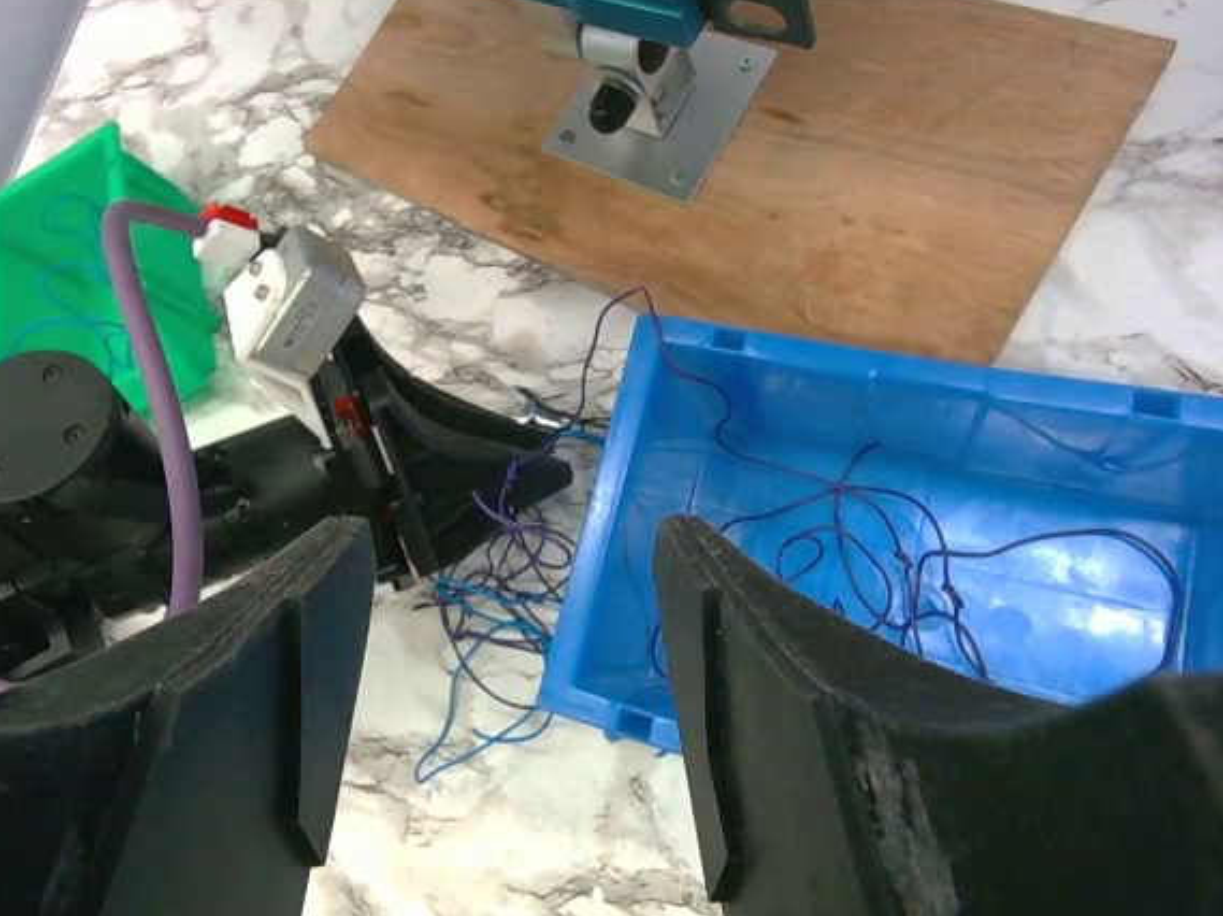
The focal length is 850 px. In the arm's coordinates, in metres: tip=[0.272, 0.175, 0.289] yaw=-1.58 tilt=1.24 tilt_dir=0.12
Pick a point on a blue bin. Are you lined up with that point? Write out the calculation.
Blue bin: at (1011, 456)
Spot straight below the gripper: (744, 649)
Error right in the picture ≈ 0.116 m
Error up in the picture ≈ 0.065 m
Picture right, in the arm's axes = (cos(yaw), sin(yaw)) = (cos(-1.58), sin(-1.58)) = (-0.009, -1.000)
Picture up, in the arm's axes = (-sin(yaw), cos(yaw)) = (1.000, -0.009)
Move = error right × picture right + error up × picture up = 0.116 × (-0.009, -1.000) + 0.065 × (1.000, -0.009) = (0.064, -0.117) m
Target = tip + move = (0.272, 0.175) + (0.064, -0.117) = (0.336, 0.058) m
Distance to move = √(0.064² + (-0.117)²) = 0.133 m
Lined up (within 0.02 m)? 0.133 ≥ 0.02, so no
